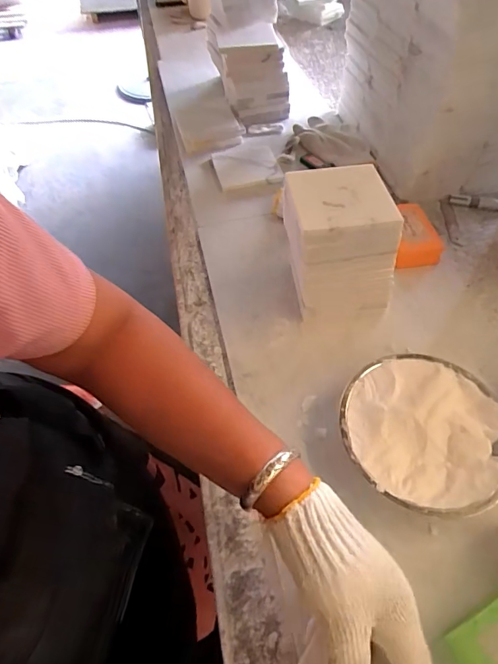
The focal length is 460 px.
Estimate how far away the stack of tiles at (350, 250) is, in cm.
53.0
